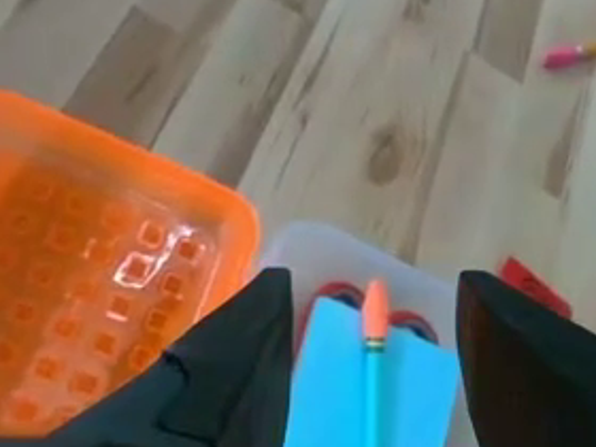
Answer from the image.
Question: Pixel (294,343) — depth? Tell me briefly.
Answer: Measured from the camera, pixel (294,343) is 30.7 centimeters away.

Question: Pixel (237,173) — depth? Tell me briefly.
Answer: Measured from the camera, pixel (237,173) is 34.3 centimeters away.

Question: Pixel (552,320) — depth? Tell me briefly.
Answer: Measured from the camera, pixel (552,320) is 8.7 centimeters away.

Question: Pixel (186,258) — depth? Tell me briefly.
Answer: Measured from the camera, pixel (186,258) is 31.7 centimeters away.

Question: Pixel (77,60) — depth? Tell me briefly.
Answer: Measured from the camera, pixel (77,60) is 33.2 centimeters away.

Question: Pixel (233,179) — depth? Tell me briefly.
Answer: Measured from the camera, pixel (233,179) is 34.1 centimeters away.

